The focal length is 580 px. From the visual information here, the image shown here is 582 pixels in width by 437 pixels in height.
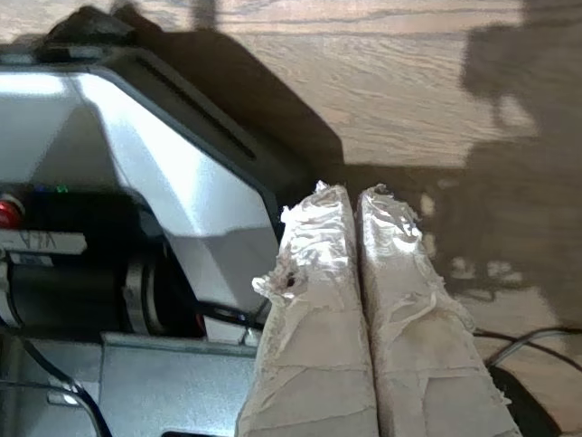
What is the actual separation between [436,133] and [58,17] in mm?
446

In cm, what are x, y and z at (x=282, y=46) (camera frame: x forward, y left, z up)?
(63.8, 1.0, 18.4)

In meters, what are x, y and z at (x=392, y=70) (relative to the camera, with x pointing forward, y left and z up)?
(0.627, -0.108, 0.157)

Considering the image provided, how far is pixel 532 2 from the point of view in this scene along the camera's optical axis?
1.874ft

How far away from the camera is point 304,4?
0.613 metres

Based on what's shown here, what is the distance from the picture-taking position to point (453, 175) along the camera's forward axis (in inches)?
26.44

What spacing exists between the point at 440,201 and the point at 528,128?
0.127 metres

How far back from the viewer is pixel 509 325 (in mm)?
759

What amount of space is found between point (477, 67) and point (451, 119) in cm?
6.1

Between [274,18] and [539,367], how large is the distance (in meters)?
0.562

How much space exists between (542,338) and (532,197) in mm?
206

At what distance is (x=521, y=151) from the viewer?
64.3cm

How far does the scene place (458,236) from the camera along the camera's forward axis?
0.710 metres

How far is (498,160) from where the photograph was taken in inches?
25.73

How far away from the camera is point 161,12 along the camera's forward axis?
25.42 inches

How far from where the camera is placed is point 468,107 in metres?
0.630

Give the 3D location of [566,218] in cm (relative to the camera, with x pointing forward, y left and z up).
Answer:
(67.4, -32.1, 0.0)

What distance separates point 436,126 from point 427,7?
125 mm
